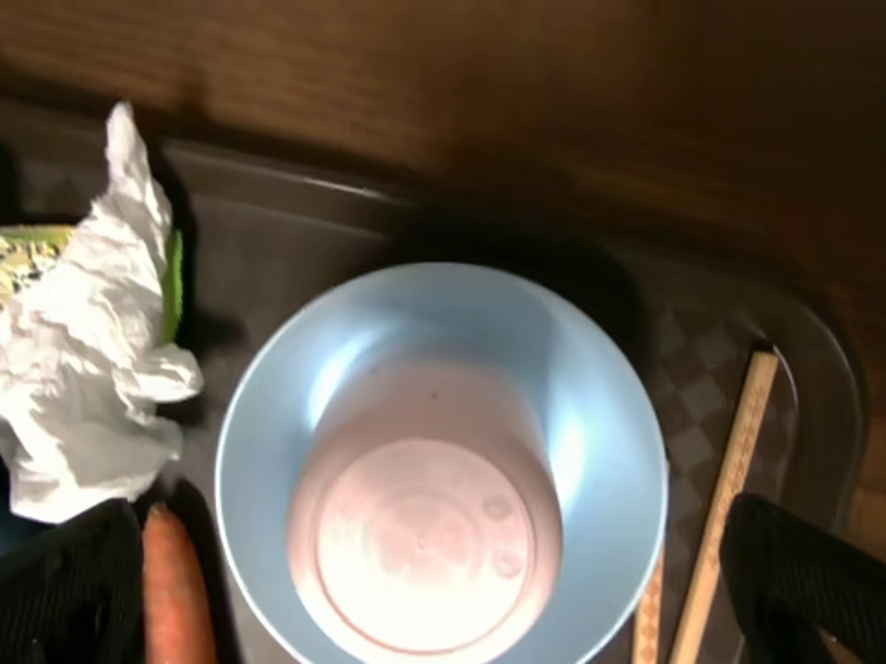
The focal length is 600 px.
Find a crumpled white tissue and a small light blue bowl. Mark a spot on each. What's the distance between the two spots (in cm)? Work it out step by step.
Crumpled white tissue: pixel (72, 397), depth ~ 17.9 cm
Small light blue bowl: pixel (442, 351), depth ~ 15.4 cm
Difference across the image ~ 11.1 cm
Depth difference = 17.9 - 15.4 = 2.5 cm
Total distance = sqrt(difference across the image**2 + depth difference**2) = sqrt(11.1**2 + 2.5**2) = 11.4 cm
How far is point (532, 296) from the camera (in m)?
0.16
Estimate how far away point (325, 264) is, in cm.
20.5
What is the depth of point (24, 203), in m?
0.21
